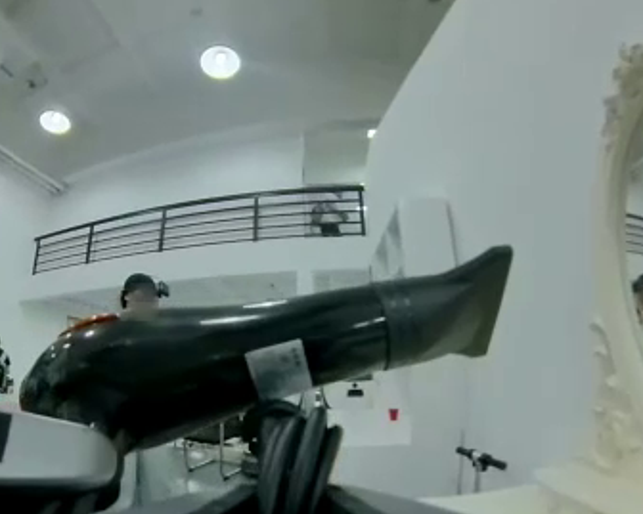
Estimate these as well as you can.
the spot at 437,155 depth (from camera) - 1.6 meters.
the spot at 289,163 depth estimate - 4.6 meters.
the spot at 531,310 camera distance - 0.8 meters.
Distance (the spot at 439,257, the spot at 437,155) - 0.6 meters.
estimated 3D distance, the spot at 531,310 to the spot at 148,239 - 4.8 meters.
